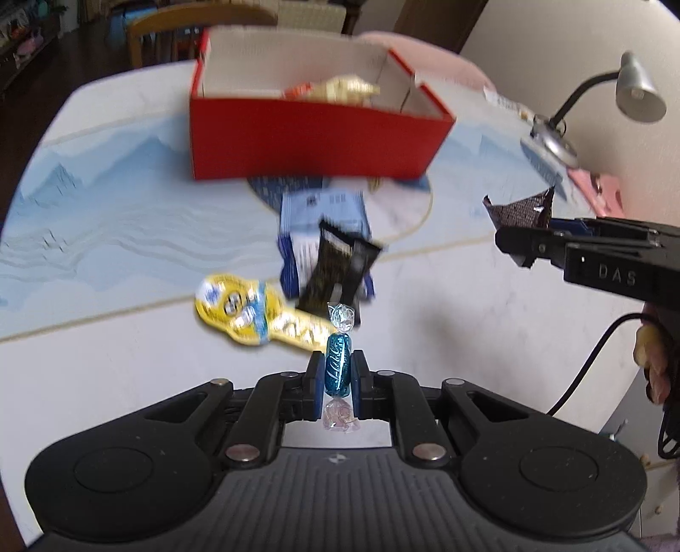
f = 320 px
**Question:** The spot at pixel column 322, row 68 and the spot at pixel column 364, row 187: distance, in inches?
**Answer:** 8.8 in

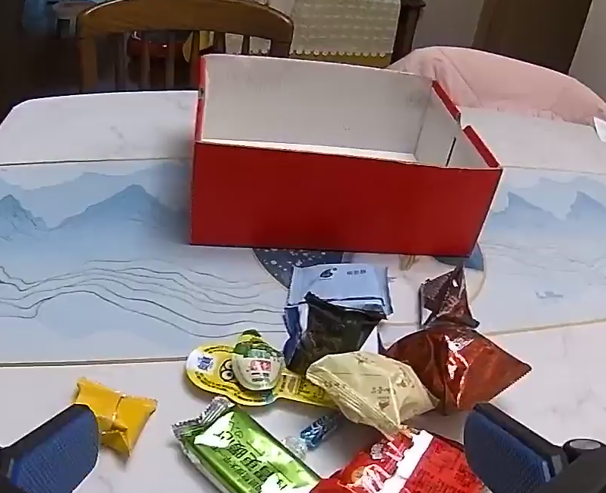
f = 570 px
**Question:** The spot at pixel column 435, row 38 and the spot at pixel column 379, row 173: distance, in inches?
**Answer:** 83.4 in

